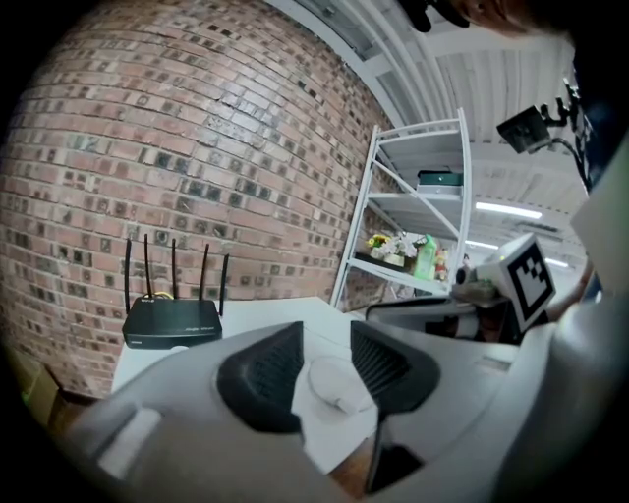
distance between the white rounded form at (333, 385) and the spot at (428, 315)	12.8 inches
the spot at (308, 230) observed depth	27.9 inches
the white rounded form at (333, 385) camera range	10.8 inches
